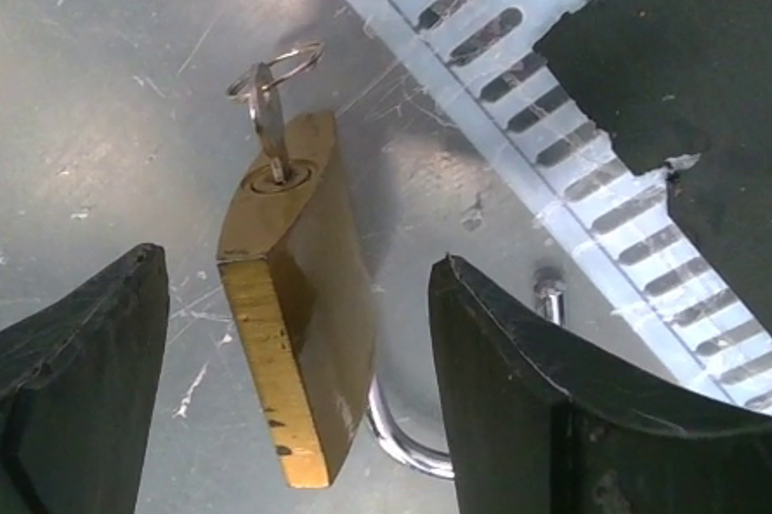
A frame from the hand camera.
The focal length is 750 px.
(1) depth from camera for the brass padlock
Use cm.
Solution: about 12.7 centimeters
